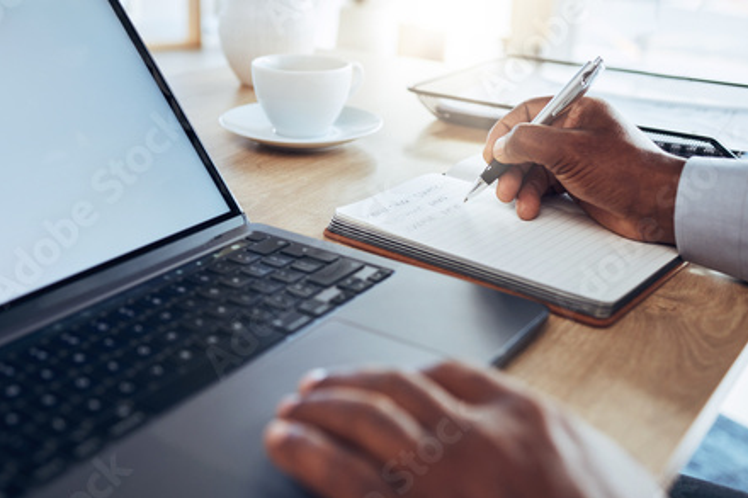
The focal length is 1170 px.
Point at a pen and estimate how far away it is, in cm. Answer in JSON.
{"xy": [546, 118], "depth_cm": 84.9}
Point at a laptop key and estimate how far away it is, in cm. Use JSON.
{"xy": [335, 272], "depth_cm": 71.1}
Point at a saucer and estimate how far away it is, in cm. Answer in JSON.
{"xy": [267, 135], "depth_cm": 98.6}
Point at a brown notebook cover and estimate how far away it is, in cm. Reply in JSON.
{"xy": [497, 288], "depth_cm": 73.6}
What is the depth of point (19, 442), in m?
0.555
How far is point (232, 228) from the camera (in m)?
0.758
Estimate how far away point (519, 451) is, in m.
0.558
